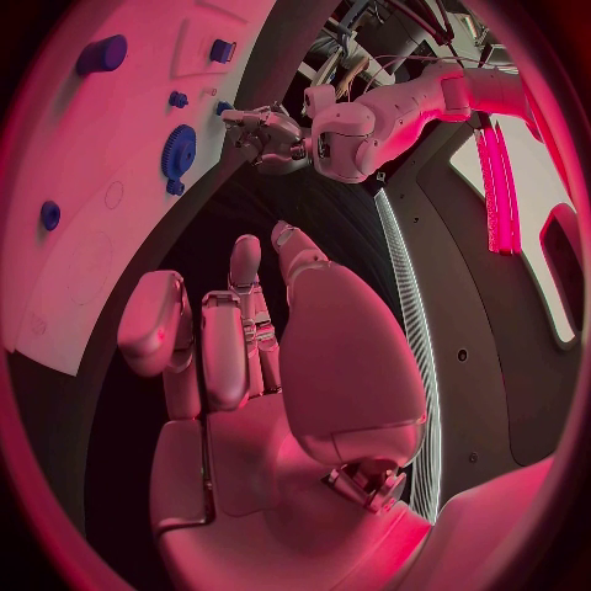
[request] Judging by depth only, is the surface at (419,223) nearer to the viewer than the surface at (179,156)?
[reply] no
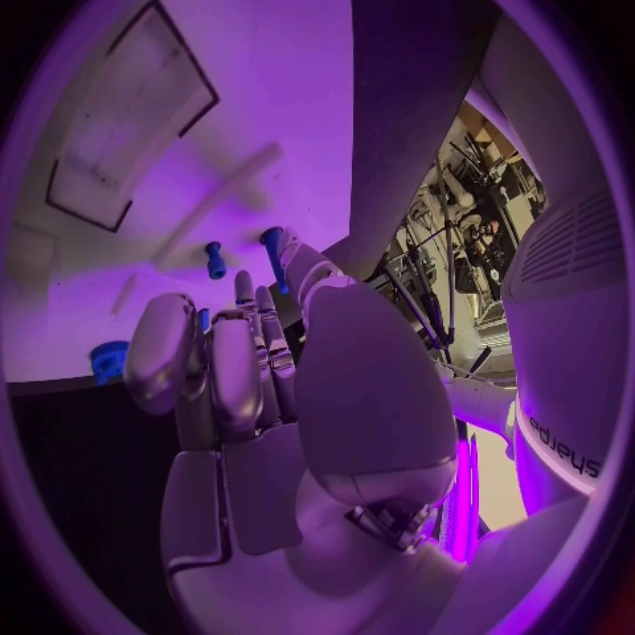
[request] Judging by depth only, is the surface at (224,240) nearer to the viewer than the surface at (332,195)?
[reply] yes
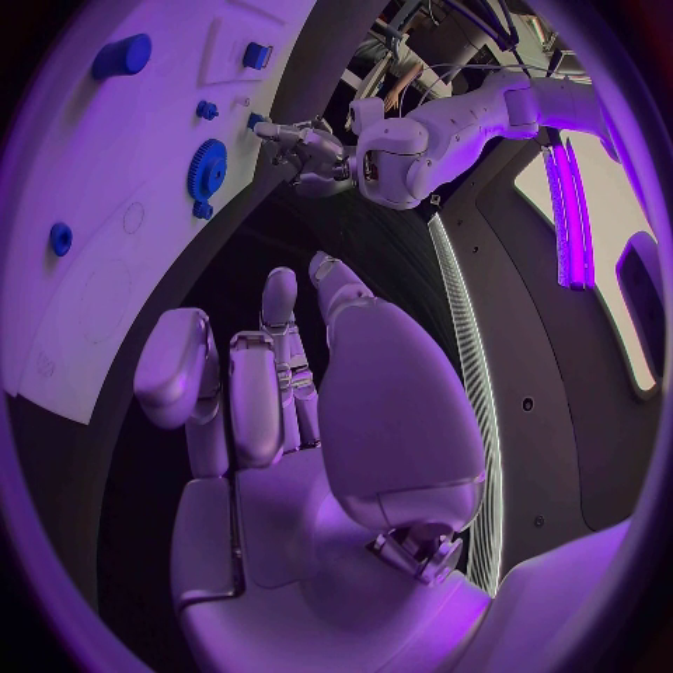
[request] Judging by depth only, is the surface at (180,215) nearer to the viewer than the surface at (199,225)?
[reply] yes
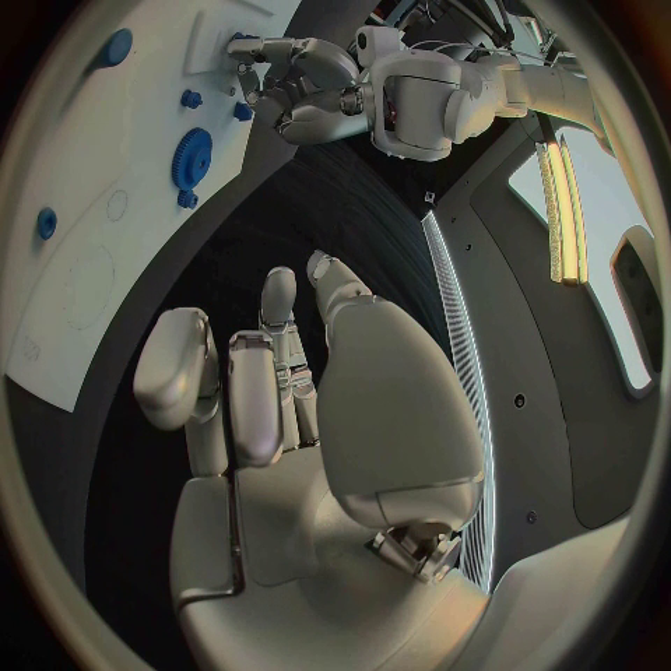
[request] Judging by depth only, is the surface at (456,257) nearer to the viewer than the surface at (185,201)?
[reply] no
